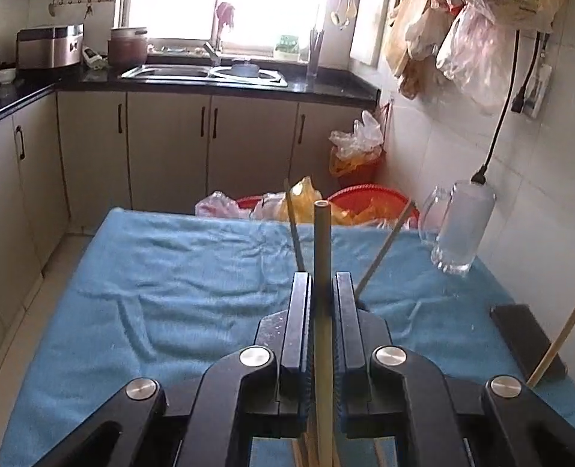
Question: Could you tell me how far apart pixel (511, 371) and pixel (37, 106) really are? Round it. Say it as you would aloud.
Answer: One hundred sixty-six centimetres

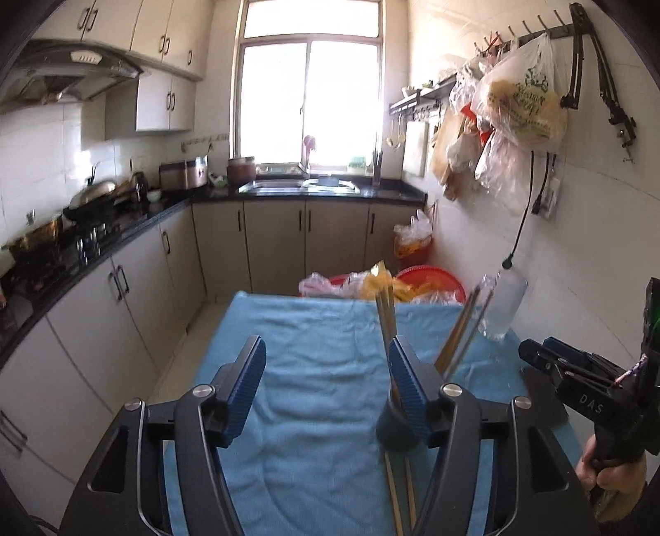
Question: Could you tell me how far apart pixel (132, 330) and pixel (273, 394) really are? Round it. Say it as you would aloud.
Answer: Ninety-two centimetres

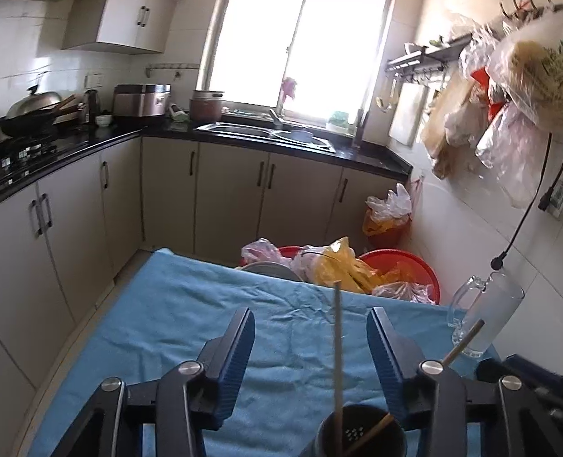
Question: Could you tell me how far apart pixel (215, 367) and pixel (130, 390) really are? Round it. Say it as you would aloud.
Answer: Three centimetres

